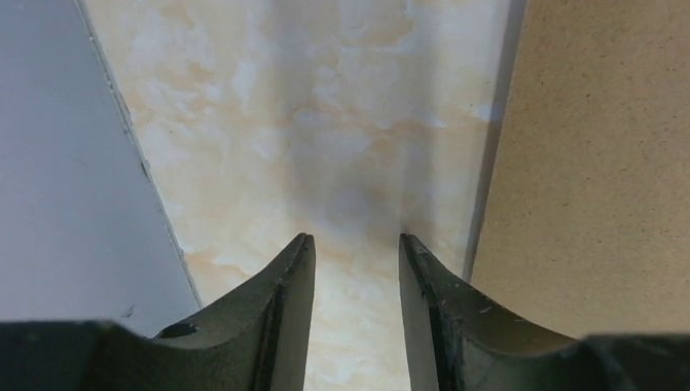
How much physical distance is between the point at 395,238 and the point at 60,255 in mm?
155

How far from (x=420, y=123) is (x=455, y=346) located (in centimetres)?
7.4

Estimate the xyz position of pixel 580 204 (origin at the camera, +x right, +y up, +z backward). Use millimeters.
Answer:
(65, -2, -120)

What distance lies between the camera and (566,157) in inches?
4.53

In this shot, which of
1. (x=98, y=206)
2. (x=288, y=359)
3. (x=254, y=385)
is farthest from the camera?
(x=98, y=206)

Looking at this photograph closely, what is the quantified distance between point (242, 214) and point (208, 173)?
0.066 feet

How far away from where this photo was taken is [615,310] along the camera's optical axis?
0.439 feet

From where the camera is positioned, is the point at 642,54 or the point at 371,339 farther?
the point at 371,339

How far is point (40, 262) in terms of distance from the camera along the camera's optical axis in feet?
0.645

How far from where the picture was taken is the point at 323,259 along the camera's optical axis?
16.9 centimetres

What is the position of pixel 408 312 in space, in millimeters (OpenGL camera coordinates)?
(17, -31, -117)

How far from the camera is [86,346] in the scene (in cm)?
3.3

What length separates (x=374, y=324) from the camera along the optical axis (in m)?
0.177

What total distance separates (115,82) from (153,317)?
0.440 ft

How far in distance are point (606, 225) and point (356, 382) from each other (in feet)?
0.429

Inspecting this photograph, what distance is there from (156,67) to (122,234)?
0.094 meters

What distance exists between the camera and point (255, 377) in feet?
0.214

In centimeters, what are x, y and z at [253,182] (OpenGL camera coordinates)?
(-3.3, 0.5, -16.1)

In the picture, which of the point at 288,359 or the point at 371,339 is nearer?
the point at 288,359

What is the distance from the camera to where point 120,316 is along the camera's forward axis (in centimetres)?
24.0

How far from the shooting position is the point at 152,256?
0.694 ft

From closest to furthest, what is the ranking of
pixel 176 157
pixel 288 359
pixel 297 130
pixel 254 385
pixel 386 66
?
pixel 254 385 → pixel 288 359 → pixel 386 66 → pixel 297 130 → pixel 176 157
